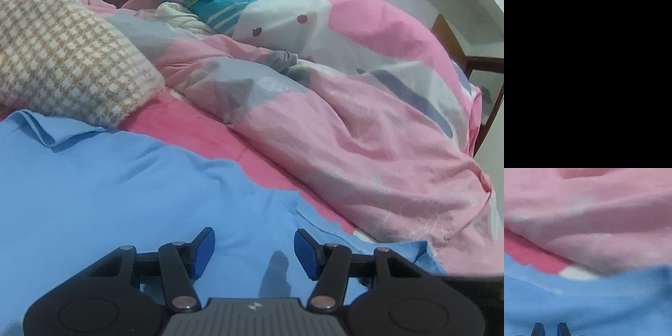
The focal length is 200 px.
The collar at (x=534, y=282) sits 0.187 m from the camera.
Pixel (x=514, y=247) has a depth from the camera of 0.227 m.
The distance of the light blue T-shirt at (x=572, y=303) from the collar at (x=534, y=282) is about 0.049 m.
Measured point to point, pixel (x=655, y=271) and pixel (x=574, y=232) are 0.082 m apart.
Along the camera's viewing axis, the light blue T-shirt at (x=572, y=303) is 0.158 m out.
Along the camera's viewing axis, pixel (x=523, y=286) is 0.184 m out.
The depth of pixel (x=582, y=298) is 0.163 m.
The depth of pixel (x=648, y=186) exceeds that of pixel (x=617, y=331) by 0.034 m.
